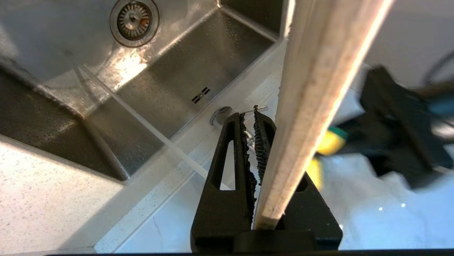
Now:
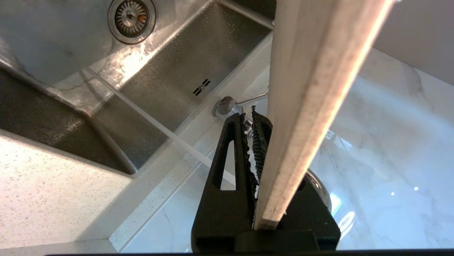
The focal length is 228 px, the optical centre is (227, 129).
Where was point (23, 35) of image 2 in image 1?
[20, 31]
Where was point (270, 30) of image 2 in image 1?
[272, 42]
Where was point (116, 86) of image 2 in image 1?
[113, 88]
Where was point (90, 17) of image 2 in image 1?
[92, 17]
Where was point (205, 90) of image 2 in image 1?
[204, 98]
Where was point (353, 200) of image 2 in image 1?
[347, 218]
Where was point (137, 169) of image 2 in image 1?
[130, 175]
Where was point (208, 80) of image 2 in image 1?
[207, 88]
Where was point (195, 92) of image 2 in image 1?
[194, 100]
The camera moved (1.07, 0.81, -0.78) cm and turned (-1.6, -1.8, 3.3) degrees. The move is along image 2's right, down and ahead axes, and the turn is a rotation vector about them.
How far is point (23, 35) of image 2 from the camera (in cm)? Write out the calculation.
Match in image 1: (20, 31)
Lens distortion: small
With the camera's turn undone = (20, 31) rotated by (1.6, 1.8, -3.3) degrees = (25, 38)
Disparity in y = 38 − 35 = 3 px, too small to triangulate
Depth ≈ 38.2 cm
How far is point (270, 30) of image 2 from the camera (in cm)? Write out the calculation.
Match in image 1: (272, 42)
Lens distortion: small
With the camera's turn undone = (272, 42) rotated by (1.6, 1.8, -3.3) degrees = (275, 31)
Disparity in x = 275 − 270 = 5 px, too small to triangulate
Depth ≈ 58.0 cm
